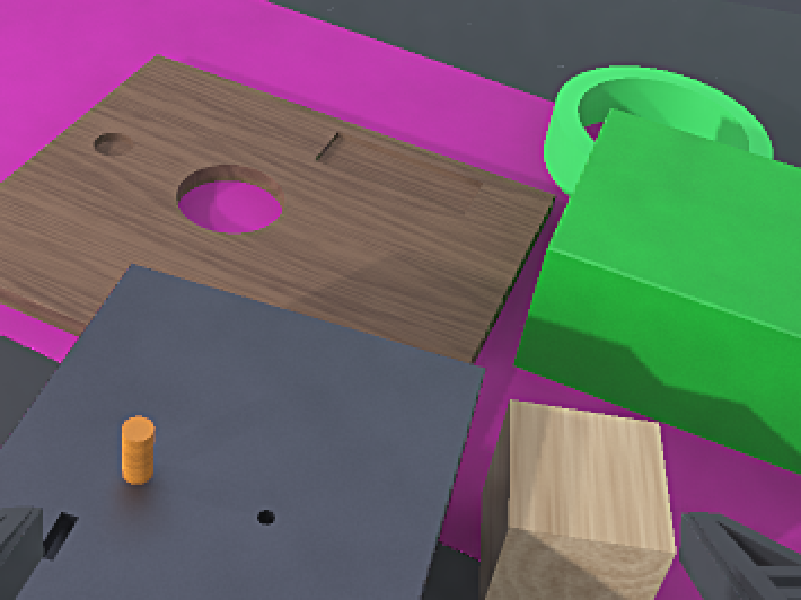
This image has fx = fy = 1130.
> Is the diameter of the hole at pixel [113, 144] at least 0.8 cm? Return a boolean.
True
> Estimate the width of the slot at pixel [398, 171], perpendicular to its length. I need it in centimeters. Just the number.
2.5
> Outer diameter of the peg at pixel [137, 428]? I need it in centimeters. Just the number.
0.8
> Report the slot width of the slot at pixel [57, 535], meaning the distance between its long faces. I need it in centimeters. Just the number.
0.5
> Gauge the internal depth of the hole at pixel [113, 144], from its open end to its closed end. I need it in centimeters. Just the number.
0.4
